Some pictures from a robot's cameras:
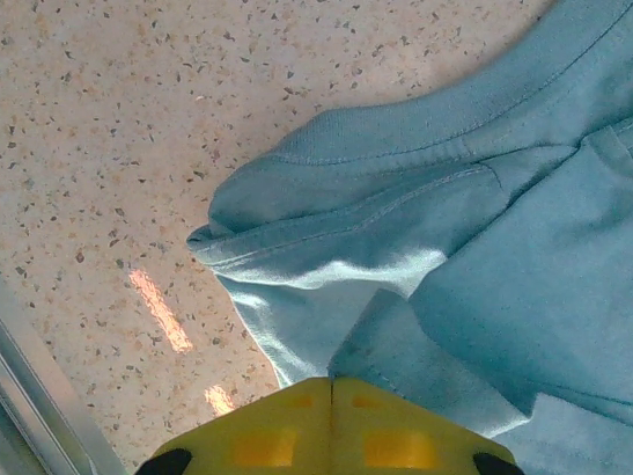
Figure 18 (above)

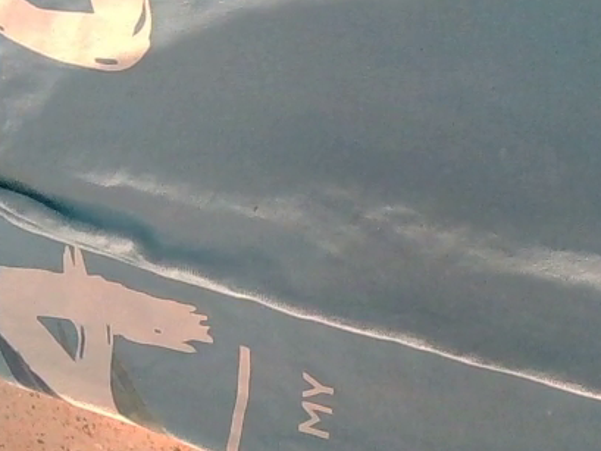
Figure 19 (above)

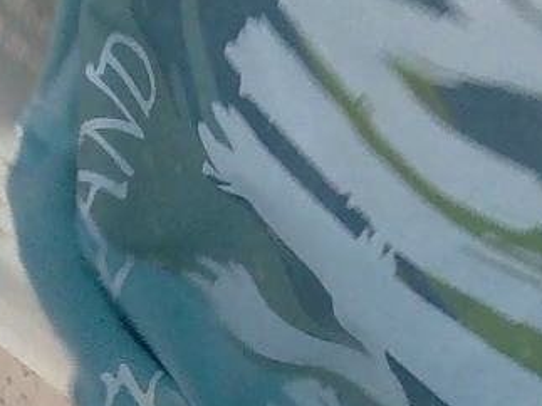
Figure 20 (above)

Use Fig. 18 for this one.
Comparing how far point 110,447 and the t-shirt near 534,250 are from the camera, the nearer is the t-shirt near 534,250.
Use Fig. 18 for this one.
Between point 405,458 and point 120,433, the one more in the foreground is point 405,458.
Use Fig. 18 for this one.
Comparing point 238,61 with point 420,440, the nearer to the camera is point 420,440.
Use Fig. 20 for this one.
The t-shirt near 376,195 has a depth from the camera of 6.8 in.
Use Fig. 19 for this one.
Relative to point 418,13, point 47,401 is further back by 4.5 in.
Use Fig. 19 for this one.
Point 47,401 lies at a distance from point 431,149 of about 8.9 in.
